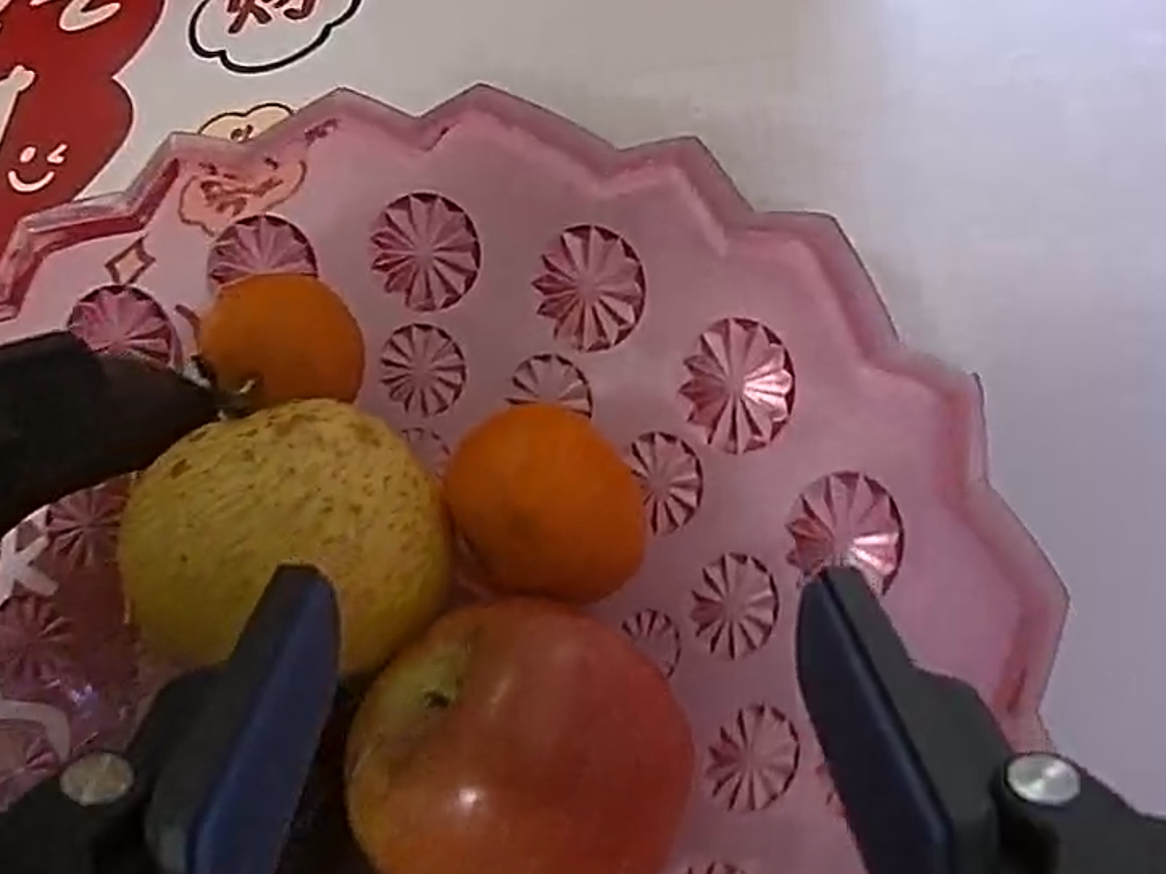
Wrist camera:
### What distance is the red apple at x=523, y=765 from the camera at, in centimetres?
Approx. 15.7 cm

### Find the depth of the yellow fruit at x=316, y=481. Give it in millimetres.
Approx. 185 mm

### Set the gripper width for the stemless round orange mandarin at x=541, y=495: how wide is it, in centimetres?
Approx. 3.5 cm

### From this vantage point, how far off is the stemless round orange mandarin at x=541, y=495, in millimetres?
Approx. 193 mm

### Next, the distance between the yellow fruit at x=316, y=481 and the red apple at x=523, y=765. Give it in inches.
Approx. 2.6 in

